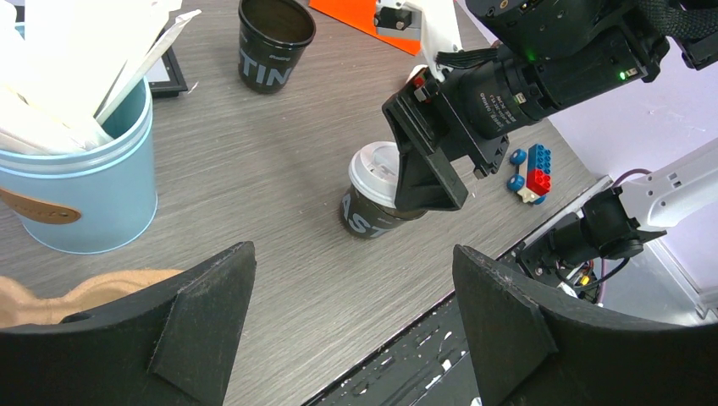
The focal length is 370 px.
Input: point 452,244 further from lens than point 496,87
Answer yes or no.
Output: Yes.
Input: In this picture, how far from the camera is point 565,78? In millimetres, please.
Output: Around 211 mm.
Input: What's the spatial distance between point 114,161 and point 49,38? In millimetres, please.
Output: Around 85 mm.
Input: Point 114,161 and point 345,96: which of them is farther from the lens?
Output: Point 345,96.
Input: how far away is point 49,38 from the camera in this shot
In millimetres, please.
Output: Around 226 mm.
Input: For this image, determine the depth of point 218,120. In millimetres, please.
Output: Around 438 mm.
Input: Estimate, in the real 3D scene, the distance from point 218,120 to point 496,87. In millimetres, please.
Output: Around 326 mm.
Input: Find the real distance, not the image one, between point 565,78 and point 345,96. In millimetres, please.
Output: Around 377 mm.
